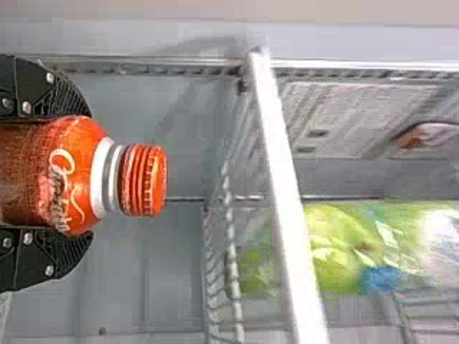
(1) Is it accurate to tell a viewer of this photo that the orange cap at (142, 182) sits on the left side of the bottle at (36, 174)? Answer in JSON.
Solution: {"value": "no"}
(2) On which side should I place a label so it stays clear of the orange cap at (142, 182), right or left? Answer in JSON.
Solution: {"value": "right"}
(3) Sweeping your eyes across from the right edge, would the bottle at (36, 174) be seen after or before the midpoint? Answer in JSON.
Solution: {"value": "after"}
